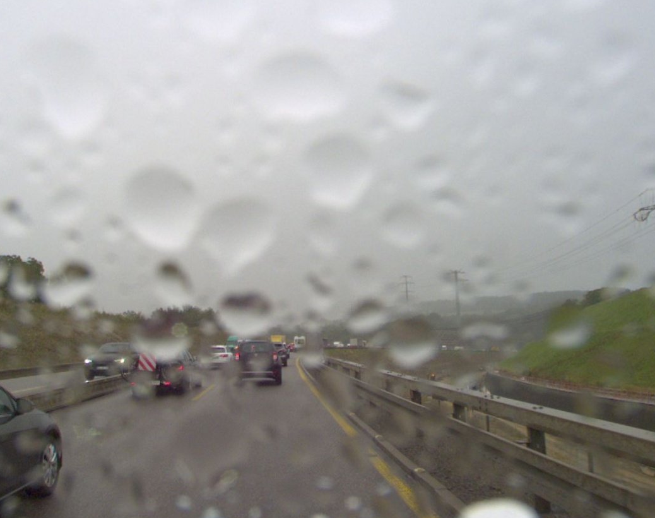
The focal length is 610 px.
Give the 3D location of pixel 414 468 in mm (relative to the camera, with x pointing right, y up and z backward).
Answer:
(913, -2297, -6743)

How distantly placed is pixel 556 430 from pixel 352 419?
7.22m

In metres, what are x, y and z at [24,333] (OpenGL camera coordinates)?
(-27.67, -6.48, -51.85)

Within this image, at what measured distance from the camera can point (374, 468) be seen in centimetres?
720

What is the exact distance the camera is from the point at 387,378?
10.7 meters

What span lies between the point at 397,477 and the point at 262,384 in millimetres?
14465

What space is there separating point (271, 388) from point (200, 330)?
10.3ft

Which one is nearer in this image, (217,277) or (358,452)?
(358,452)

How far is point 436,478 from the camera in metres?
6.38

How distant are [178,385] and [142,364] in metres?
1.27

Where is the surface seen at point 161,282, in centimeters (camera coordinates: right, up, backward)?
(-476, -63, -1672)

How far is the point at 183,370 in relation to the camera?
16.6 metres

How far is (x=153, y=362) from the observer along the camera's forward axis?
16400 mm

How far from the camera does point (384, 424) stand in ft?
34.8

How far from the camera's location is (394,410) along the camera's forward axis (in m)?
8.90

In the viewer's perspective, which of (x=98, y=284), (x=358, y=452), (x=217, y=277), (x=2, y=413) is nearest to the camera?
(x=2, y=413)

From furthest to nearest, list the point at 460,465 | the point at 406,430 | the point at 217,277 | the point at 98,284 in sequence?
1. the point at 217,277
2. the point at 98,284
3. the point at 406,430
4. the point at 460,465

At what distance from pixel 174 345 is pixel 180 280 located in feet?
6.02

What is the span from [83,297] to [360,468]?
37.3 ft

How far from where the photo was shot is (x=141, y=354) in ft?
53.9

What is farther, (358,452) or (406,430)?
(406,430)

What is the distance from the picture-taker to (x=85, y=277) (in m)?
16.1

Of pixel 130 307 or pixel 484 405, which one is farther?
pixel 130 307
